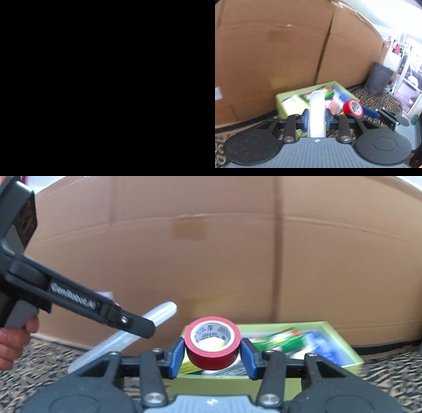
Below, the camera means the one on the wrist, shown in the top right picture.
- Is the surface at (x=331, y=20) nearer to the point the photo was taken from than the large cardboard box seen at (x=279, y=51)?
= no
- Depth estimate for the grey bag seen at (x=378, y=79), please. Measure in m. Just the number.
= 0.595
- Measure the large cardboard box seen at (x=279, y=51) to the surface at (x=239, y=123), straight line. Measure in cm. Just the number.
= 27.1
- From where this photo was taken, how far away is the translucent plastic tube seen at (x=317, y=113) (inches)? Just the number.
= 5.0
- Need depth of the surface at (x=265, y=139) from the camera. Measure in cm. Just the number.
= 5.3
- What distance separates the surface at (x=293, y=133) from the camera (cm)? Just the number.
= 6.7
